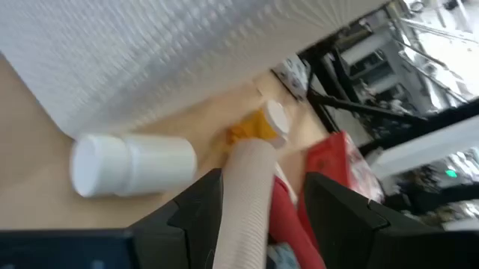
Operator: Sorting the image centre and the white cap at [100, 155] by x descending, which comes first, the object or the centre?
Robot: The centre
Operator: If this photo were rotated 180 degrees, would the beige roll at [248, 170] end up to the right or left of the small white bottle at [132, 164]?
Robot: Left
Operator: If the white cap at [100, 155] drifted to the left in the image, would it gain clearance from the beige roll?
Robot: Yes
